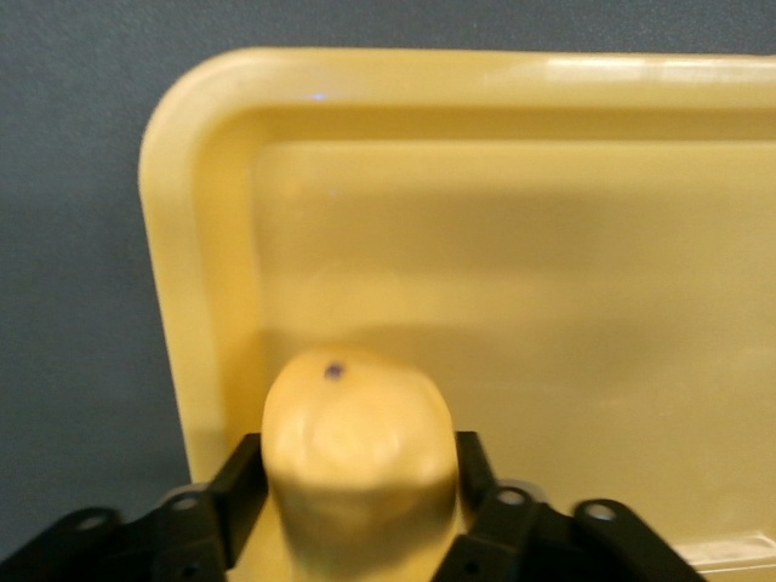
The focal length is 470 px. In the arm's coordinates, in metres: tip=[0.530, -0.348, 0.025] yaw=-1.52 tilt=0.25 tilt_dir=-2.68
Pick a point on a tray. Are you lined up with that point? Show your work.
Tray: pixel (542, 229)
Where the gripper would land: (362, 473)
Offset right in the picture: about 0.070 m
Offset up in the picture: about 0.079 m
Picture right, in the arm's axes = (cos(yaw), sin(yaw)) = (cos(-1.52), sin(-1.52)) = (0.051, -0.999)
Picture up, in the arm's axes = (-sin(yaw), cos(yaw)) = (0.999, 0.051)
Move = offset right * picture right + offset up * picture up = 0.070 * (0.051, -0.999) + 0.079 * (0.999, 0.051) = (0.082, -0.066) m
Goal = tip + move = (0.530, -0.348) + (0.082, -0.066) = (0.612, -0.414) m
Length of the move = sqrt(0.082^2 + (-0.066)^2) = 0.105 m
Lined up (within 0.02 m)? 0.105 >= 0.02, so no
